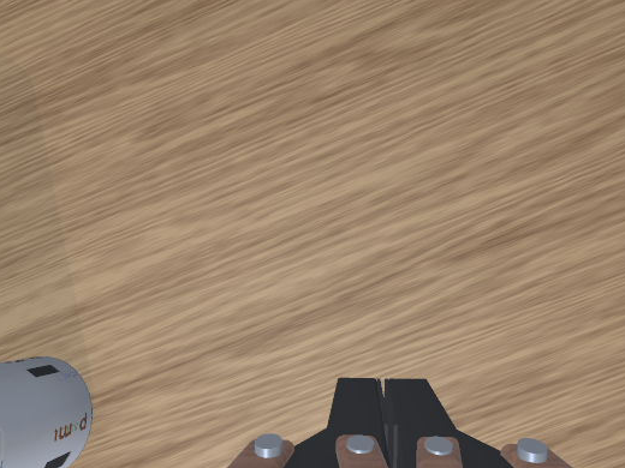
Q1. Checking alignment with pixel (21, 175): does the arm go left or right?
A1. Left.

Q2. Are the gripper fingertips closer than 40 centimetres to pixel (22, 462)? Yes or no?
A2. Yes.

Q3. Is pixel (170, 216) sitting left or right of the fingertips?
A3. Left.

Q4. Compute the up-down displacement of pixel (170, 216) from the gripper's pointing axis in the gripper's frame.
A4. 2.5 centimetres up.

